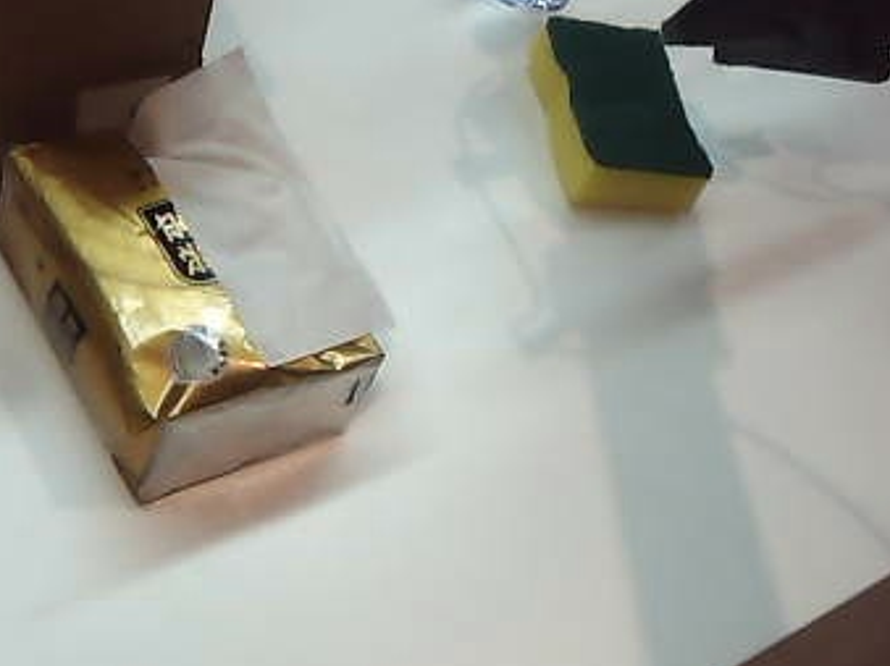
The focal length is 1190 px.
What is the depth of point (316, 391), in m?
0.462
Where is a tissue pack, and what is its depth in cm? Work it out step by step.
Position in the image: (185, 391)
Edges: (99, 134), (275, 453)
Size in the image = √((275 - 99)² + (453 - 134)²) = 364 px
True size ≈ 14.2 cm
Depth = focal length × true size / size in the image = 1190 × 14.2 / 364 = 46.4 cm
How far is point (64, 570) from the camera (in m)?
0.442
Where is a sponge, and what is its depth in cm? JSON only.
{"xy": [628, 148], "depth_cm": 59.6}
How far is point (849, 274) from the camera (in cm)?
64.0
